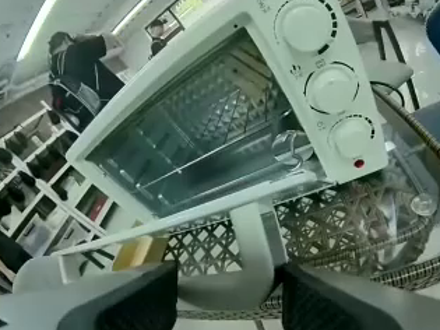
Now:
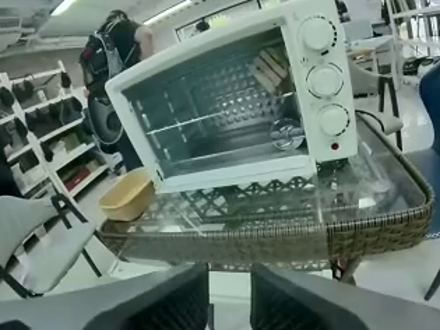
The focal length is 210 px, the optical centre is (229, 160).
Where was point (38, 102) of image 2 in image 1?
[35, 148]
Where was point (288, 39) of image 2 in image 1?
[262, 44]
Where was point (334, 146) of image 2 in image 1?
[358, 163]
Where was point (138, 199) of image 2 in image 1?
[150, 256]
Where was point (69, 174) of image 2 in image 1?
[88, 204]
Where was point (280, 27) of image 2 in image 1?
[245, 27]
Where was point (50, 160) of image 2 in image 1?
[66, 198]
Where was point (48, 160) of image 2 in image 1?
[63, 199]
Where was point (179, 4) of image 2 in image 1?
[140, 3]
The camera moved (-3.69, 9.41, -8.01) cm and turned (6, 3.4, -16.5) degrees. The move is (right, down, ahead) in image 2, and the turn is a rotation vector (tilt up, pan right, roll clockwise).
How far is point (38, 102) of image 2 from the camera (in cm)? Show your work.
In image 1: (35, 148)
Lens distortion: too large to triangulate
Estimated depth ≈ 228.1 cm
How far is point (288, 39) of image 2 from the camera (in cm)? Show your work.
In image 1: (262, 44)
Lens distortion: too large to triangulate
Estimated depth ≈ 26.8 cm
